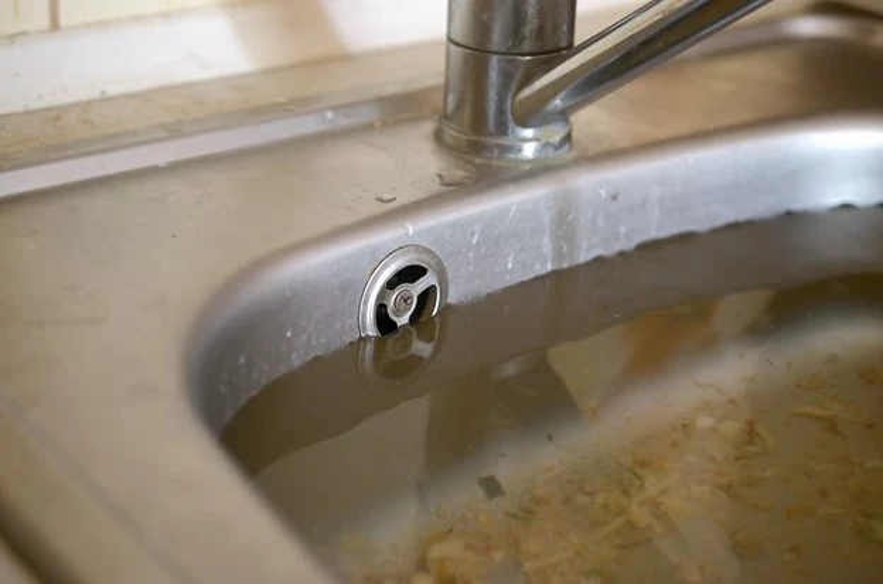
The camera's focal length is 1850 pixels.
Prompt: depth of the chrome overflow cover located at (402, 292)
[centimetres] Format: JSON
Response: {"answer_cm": 58.7}

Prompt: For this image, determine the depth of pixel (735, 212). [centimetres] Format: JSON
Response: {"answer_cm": 67.5}

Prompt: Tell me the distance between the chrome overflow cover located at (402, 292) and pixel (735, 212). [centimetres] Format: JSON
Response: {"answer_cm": 15.1}

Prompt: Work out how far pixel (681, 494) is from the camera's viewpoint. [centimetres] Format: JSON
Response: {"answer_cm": 55.2}

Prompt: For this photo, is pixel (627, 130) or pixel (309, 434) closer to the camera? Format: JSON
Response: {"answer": "pixel (309, 434)"}

